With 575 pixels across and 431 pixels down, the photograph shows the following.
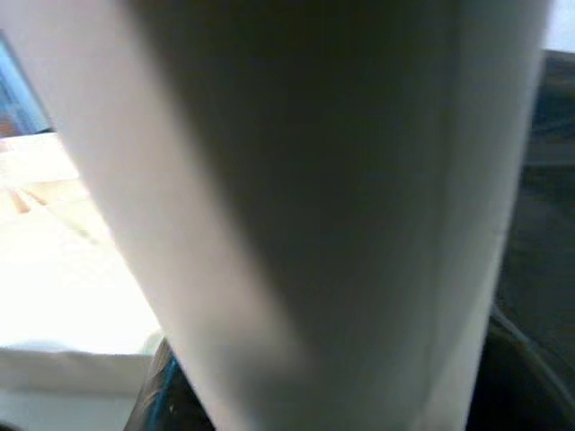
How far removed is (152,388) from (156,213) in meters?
0.033

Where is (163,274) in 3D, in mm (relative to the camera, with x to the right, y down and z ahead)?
(-23, 12, 67)

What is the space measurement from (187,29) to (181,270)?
0.039 meters

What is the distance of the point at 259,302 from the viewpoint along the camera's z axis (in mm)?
60

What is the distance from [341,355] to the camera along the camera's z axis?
0.062 metres

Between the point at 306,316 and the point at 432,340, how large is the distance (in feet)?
0.079

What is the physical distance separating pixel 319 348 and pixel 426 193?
0.031 metres

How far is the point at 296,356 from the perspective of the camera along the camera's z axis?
0.065 meters

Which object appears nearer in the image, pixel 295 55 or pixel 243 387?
pixel 295 55

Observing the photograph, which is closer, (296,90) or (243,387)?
(296,90)

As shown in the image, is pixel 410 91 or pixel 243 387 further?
pixel 243 387

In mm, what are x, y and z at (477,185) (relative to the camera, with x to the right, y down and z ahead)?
(33, -4, 63)

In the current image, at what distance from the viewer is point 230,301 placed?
0.063 m

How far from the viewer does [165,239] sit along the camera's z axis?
62 millimetres

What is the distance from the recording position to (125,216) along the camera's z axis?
6.7 cm

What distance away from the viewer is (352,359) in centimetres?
6.3

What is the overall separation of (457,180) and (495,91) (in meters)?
0.021

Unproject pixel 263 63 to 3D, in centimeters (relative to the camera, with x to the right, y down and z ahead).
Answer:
(-0.3, -1.8, 4.4)

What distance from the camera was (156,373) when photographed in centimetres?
7.0

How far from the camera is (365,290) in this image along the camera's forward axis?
0.057m
